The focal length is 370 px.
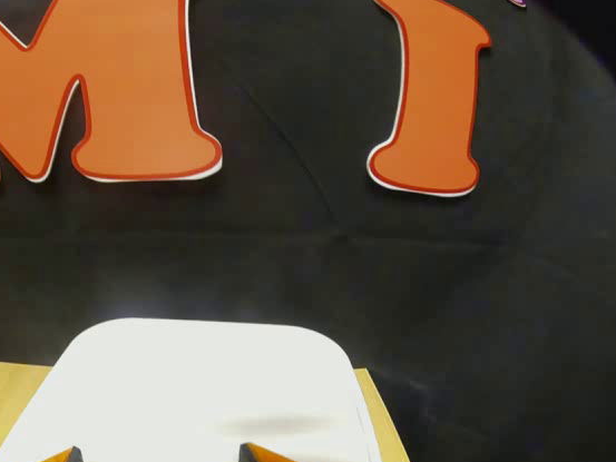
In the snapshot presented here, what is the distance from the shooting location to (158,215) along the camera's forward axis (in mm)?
344

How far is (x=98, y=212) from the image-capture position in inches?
12.70

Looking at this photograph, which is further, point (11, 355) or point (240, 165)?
point (11, 355)

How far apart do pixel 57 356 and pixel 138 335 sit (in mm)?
362

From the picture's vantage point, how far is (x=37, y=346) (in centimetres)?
40.4

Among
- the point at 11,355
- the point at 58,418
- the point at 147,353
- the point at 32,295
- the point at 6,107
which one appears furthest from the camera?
the point at 11,355

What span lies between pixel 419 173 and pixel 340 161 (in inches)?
3.89

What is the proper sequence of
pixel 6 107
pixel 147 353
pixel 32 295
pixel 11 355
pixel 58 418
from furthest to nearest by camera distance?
1. pixel 11 355
2. pixel 32 295
3. pixel 6 107
4. pixel 147 353
5. pixel 58 418

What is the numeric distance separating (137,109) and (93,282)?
24.3 centimetres

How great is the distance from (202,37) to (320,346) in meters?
0.30

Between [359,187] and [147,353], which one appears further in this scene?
[359,187]

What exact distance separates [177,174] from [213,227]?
3.05 inches

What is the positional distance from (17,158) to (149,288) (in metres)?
0.23

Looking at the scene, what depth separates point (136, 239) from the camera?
351 millimetres

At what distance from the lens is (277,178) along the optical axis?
0.36 metres

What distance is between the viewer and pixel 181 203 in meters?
0.34

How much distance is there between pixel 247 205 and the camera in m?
0.36

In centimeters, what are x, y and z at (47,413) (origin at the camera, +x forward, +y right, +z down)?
(13.2, -13.7, 11.4)

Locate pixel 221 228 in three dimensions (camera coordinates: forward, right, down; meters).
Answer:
(0.371, -0.091, -0.003)

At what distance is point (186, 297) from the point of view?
1.337 feet

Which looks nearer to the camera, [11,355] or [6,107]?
[6,107]

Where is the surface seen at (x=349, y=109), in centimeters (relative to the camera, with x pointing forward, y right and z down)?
(34.1, 5.2, -13.6)

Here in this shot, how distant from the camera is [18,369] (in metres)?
0.42
